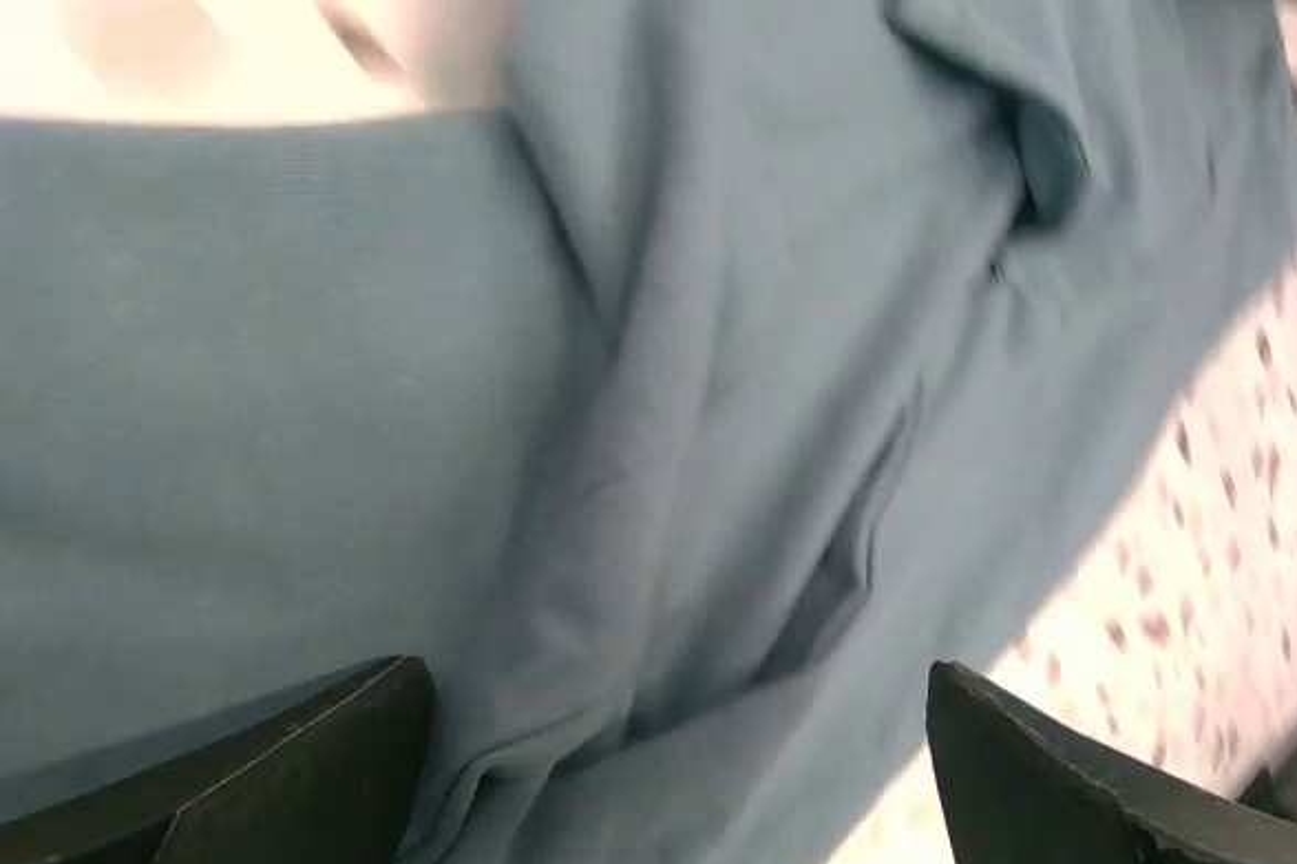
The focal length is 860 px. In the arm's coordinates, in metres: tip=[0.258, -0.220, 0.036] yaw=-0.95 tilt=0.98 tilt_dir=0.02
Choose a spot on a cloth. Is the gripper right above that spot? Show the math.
Cloth: at (694, 392)
Going straight down, the gripper lands at: (606, 658)
Offset right in the picture ~ 0.023 m
Offset up in the picture ~ 0.051 m
Picture right, in the arm's axes = (cos(yaw), sin(yaw)) = (cos(-0.95), sin(-0.95)) = (0.582, -0.813)
Picture up, in the arm's axes = (-sin(yaw), cos(yaw)) = (0.813, 0.582)
Move = offset right * picture right + offset up * picture up = 0.023 * (0.582, -0.813) + 0.051 * (0.813, 0.582) = (0.055, 0.011) m
New position = tip + move = (0.258, -0.220) + (0.055, 0.011) = (0.313, -0.209) m
Distance to move = sqrt(0.055**2 + 0.011**2) = 0.056 m
Lined up (within 0.02 m)? 0.056 >= 0.02, so no
